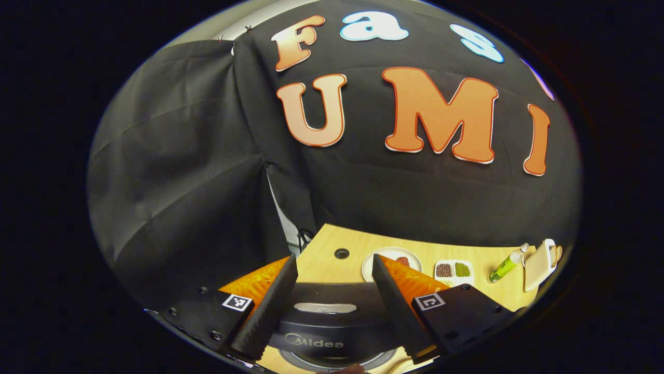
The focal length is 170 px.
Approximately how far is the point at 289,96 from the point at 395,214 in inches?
26.74

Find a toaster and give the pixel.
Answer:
(539, 258)

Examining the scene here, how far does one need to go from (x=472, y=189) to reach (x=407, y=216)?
0.267 m

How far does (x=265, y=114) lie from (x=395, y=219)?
2.609 ft

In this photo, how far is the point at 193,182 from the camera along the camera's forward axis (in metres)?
0.497

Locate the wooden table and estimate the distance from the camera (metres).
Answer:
(332, 244), 0.607 metres

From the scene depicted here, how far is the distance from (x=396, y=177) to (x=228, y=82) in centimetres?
94.5

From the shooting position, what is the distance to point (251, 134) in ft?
2.510

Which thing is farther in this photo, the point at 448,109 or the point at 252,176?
the point at 252,176

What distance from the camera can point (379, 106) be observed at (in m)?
0.426

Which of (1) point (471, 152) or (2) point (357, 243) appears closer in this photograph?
(1) point (471, 152)

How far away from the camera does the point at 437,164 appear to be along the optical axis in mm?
419

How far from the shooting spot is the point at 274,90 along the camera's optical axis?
59.2cm

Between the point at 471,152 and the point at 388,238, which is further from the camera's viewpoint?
the point at 388,238

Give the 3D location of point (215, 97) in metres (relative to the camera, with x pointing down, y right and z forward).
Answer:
(-0.487, -0.550, 0.521)

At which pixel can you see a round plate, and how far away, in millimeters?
[414, 258], 475 millimeters

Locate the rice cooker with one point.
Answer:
(324, 332)

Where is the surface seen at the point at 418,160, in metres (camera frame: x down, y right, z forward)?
(-0.098, 0.264, 0.448)

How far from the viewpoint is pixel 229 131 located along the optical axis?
63.8 cm

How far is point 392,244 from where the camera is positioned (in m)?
0.565

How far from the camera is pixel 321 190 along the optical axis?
75.7 centimetres

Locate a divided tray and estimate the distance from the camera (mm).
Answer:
(453, 270), 377 mm

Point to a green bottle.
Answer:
[504,266]
